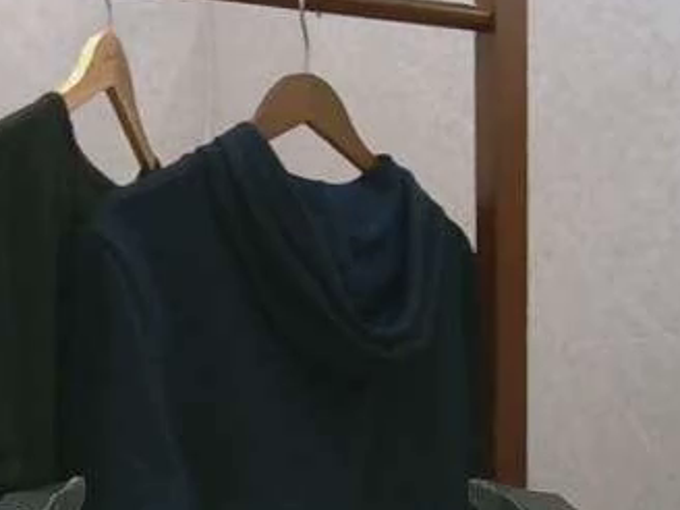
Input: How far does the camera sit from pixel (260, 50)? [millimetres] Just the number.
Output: 2535
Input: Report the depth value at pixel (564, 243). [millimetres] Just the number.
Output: 1712
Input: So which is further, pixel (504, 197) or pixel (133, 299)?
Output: pixel (504, 197)
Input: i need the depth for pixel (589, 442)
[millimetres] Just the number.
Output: 1631
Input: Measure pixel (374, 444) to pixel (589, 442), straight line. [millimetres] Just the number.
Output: 994
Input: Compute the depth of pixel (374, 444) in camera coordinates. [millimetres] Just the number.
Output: 766
